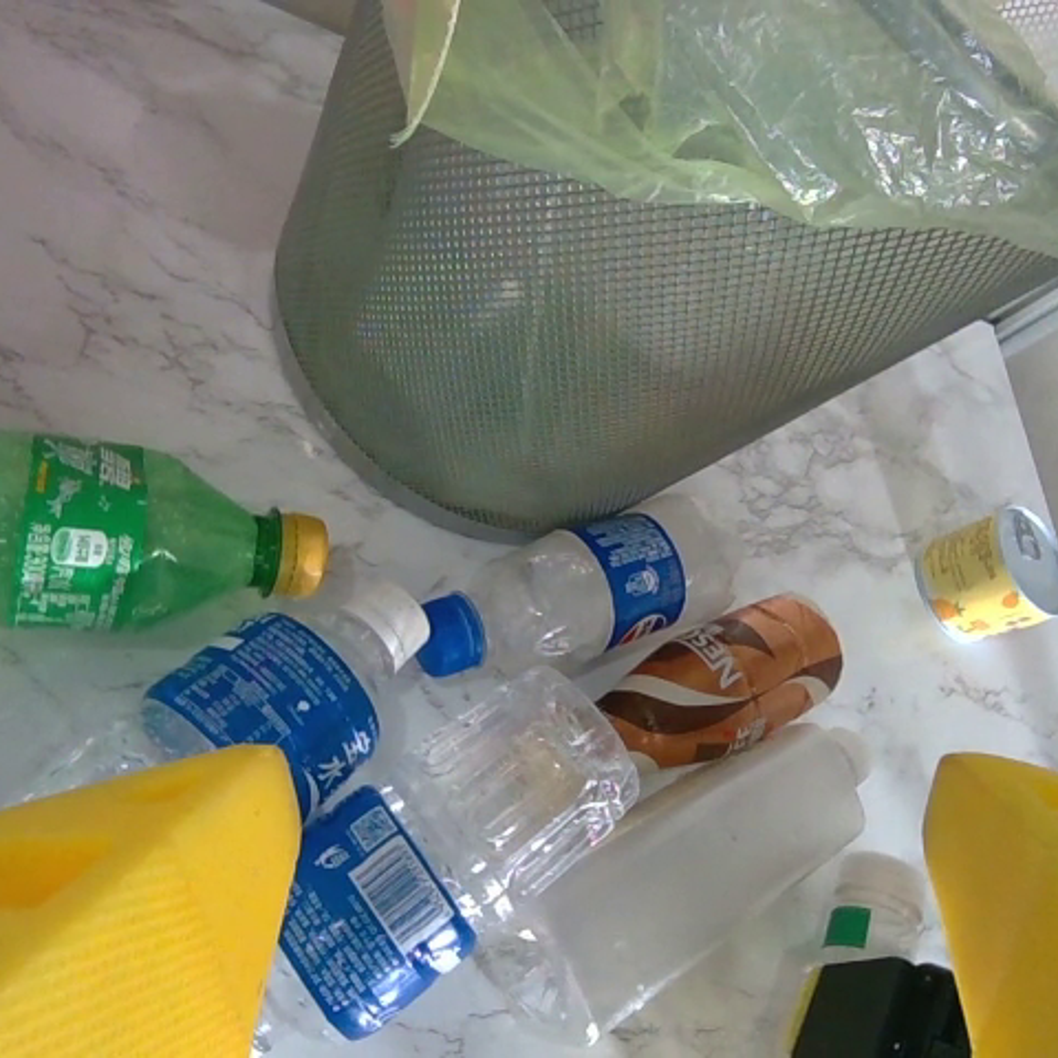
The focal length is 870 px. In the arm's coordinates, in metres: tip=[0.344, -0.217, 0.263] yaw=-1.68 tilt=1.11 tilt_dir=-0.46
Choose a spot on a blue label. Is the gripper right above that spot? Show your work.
Blue label: at (373, 926)
Spot straight below the gripper: (180, 902)
Error right in the picture ≈ 0.043 m
Error up in the picture ≈ -0.006 m
Picture right, in the arm's axes = (cos(yaw), sin(yaw)) = (cos(-1.68), sin(-1.68)) = (-0.109, -0.994)
Picture up, in the arm's axes = (-sin(yaw), cos(yaw)) = (0.994, -0.109)
Move = error right × picture right + error up × picture up = 0.043 × (-0.109, -0.994) + (-0.006) × (0.994, -0.109) = (-0.011, -0.042) m
New position = tip + move = (0.344, -0.217) + (-0.011, -0.042) = (0.333, -0.259) m
Distance to move = √((-0.011)² + (-0.042)²) = 0.043 m
Lined up (within 0.02 m)? 0.043 ≥ 0.02, so no
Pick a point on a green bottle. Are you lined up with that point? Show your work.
Green bottle: at (29, 530)
Spot straight below the gripper: (180, 902)
Error right in the picture ≈ -0.071 m
Error up in the picture ≈ 0.091 m
Picture right, in the arm's axes = (cos(yaw), sin(yaw)) = (cos(-1.68), sin(-1.68)) = (-0.109, -0.994)
Picture up, in the arm's axes = (-sin(yaw), cos(yaw)) = (0.994, -0.109)
Move = error right × picture right + error up × picture up = -0.071 × (-0.109, -0.994) + 0.091 × (0.994, -0.109) = (0.098, 0.061) m
New position = tip + move = (0.344, -0.217) + (0.098, 0.061) = (0.442, -0.156) m
Distance to move = √(0.098² + 0.061²) = 0.115 m
Lined up (within 0.02 m)? 0.115 ≥ 0.02, so no
